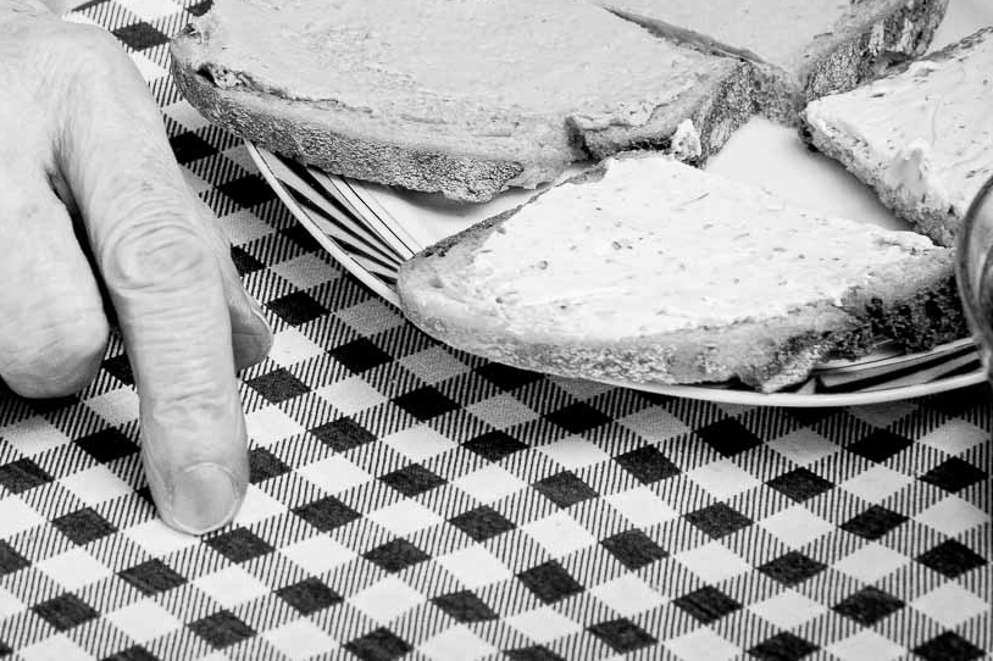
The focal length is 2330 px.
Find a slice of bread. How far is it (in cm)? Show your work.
Position in the image: (451, 72)
Edges: (171, 50), (759, 94)
Span in the image = √((759 − 171)² + (94 − 50)²) = 590 px
Real span ≈ 10.5 cm
Distance = focal length × real span / span in the image = 2330 × 10.5 / 590 = 41.5 cm
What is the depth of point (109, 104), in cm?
35.5
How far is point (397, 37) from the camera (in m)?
0.42
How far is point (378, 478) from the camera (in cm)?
34.8
